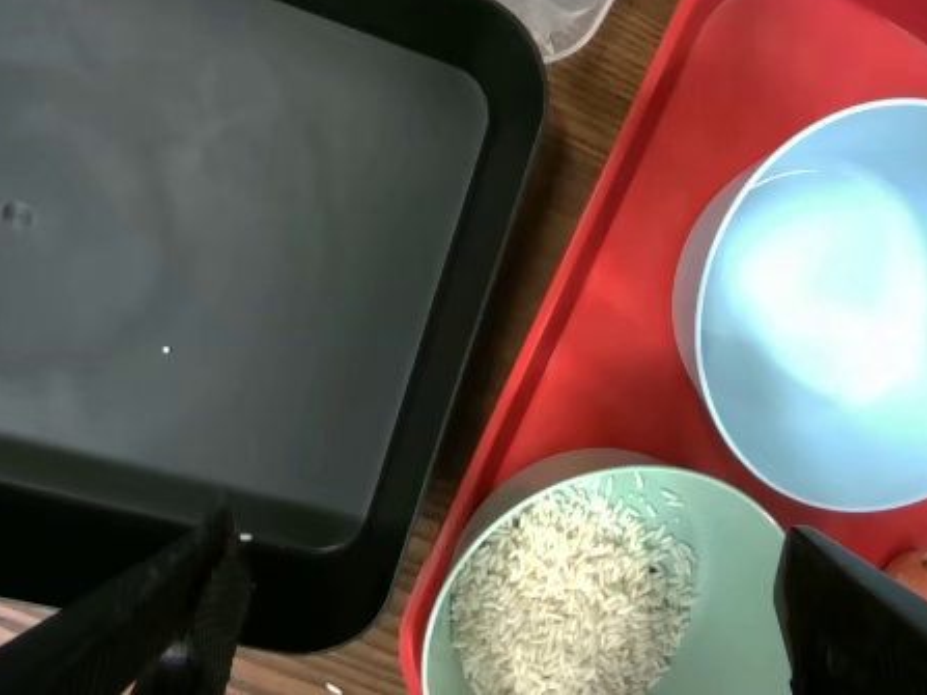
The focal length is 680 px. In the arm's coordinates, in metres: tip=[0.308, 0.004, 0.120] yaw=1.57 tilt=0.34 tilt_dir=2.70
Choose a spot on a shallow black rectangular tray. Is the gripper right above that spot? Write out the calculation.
Shallow black rectangular tray: pixel (5, 511)
Going straight down, the gripper lands at: (459, 396)
Offset right in the image ≈ -0.137 m
Offset up in the image ≈ -0.041 m
Image right, in the arm's axes = (cos(yaw), sin(yaw)) = (cos(1.57), sin(1.57)) = (0.001, 1.000)
Image up, in the arm's axes = (-sin(yaw), cos(yaw)) = (-1.000, 0.001)
Move = offset right × image right + offset up × image up = -0.137 × (0.001, 1.000) + (-0.041) × (-1.000, 0.001) = (0.041, -0.137) m
New position = tip + move = (0.308, 0.004) + (0.041, -0.137) = (0.349, -0.133) m
Length of the move = √(0.041² + (-0.137)²) = 0.143 m
Lined up (within 0.02 m)? 0.143 ≥ 0.02, so no
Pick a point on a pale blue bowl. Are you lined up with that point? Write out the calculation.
Pale blue bowl: pixel (872, 303)
Going straight down, the gripper lands at: (459, 396)
Offset right in the image ≈ 0.152 m
Offset up in the image ≈ 0.020 m
Image right, in the arm's axes = (cos(yaw), sin(yaw)) = (cos(1.57), sin(1.57)) = (0.001, 1.000)
Image up, in the arm's axes = (-sin(yaw), cos(yaw)) = (-1.000, 0.001)
Move = offset right × image right + offset up × image up = 0.152 × (0.001, 1.000) + 0.020 × (-1.000, 0.001) = (-0.020, 0.152) m
New position = tip + move = (0.308, 0.004) + (-0.020, 0.152) = (0.288, 0.156) m
Length of the move = √((-0.020)² + 0.152²) = 0.153 m
Lined up (within 0.02 m)? 0.153 ≥ 0.02, so no
